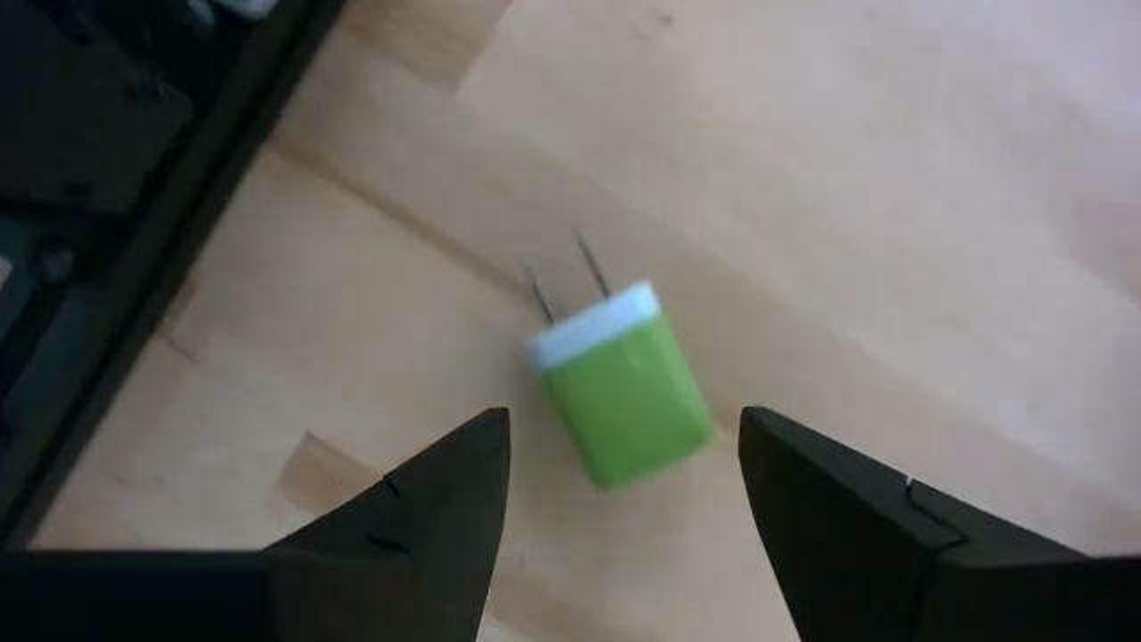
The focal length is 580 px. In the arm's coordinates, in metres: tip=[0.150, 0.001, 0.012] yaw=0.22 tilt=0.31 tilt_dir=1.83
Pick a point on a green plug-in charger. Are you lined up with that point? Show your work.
Green plug-in charger: pixel (623, 396)
Going straight down, the gripper lands at: (628, 427)
Offset right in the image ~ -0.002 m
Offset up in the image ~ 0.007 m
Image right, in the arm's axes = (cos(yaw), sin(yaw)) = (cos(0.22), sin(0.22)) = (0.976, 0.218)
Image up, in the arm's axes = (-sin(yaw), cos(yaw)) = (-0.218, 0.976)
Move = offset right * image right + offset up * image up = -0.002 * (0.976, 0.218) + 0.007 * (-0.218, 0.976) = (-0.003, 0.006) m
New position = tip + move = (0.150, 0.001) + (-0.003, 0.006) = (0.147, 0.007) m
Distance to move = sqrt((-0.003)**2 + 0.006**2) = 0.007 m
Lined up (within 0.02 m)? 0.007 < 0.02, so yes
